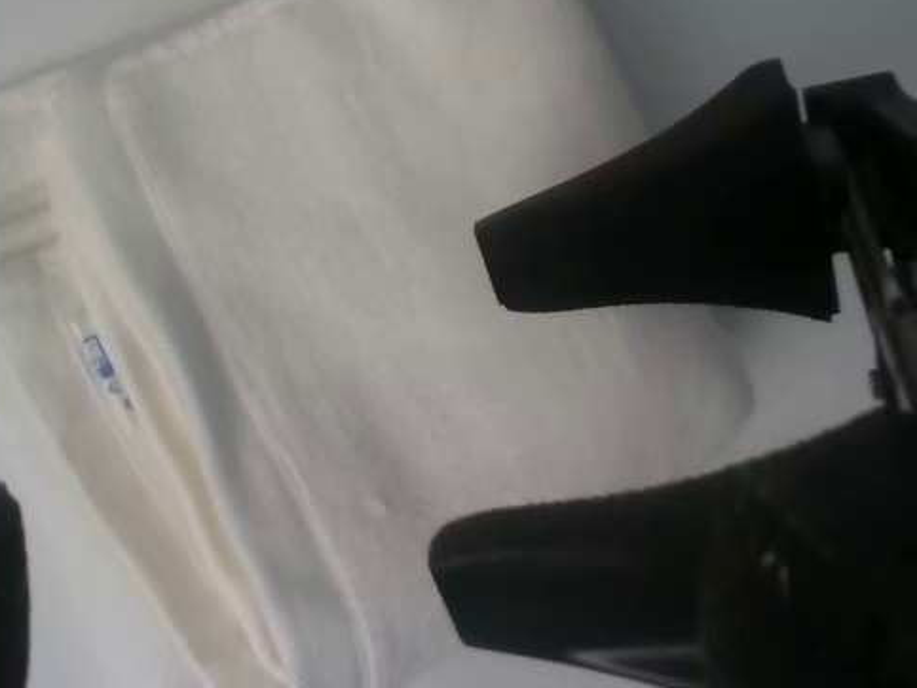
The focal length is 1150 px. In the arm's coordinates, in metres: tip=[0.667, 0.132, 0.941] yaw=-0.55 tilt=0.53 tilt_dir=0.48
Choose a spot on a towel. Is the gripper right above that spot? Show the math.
Towel: pixel (329, 291)
Spot straight below the gripper: (132, 386)
Offset right in the picture ≈ 0.048 m
Offset up in the picture ≈ 0.023 m
Picture right, in the arm's axes = (cos(yaw), sin(yaw)) = (cos(-0.55), sin(-0.55)) = (0.853, -0.523)
Picture up, in the arm's axes = (-sin(yaw), cos(yaw)) = (0.523, 0.853)
Move = offset right * picture right + offset up * picture up = 0.048 * (0.853, -0.523) + 0.023 * (0.523, 0.853) = (0.053, -0.005) m
Goal = tip + move = (0.667, 0.132) + (0.053, -0.005) = (0.720, 0.127) m
Distance to move = sqrt(0.053^2 + (-0.005)^2) = 0.053 m
Lined up (within 0.02 m)? 0.053 >= 0.02, so no
